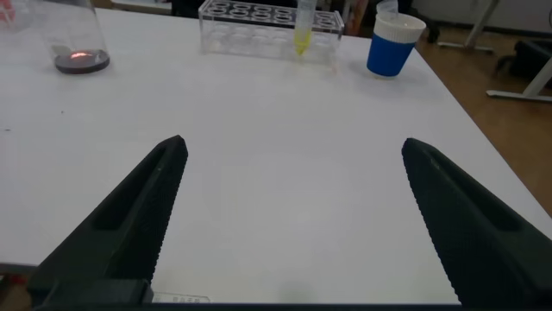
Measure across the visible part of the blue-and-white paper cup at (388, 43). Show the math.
True size ≈ 6.4 cm
Edges: (372, 40), (412, 48)
Size in the image = √((412 − 372)² + (48 − 40)²) = 41 px
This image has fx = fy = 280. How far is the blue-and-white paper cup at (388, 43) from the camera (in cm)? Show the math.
Depth = focal length × true size ÷ size in the image = 280 × 6.4 ÷ 41 = 43.7 cm
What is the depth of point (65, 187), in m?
0.266
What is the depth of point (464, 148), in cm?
37.0
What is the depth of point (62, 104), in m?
0.358
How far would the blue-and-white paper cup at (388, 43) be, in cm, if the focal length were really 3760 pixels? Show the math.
Depth = focal length × true size ÷ size in the image = 3760 × 6.4 ÷ 41 = 586.9 cm
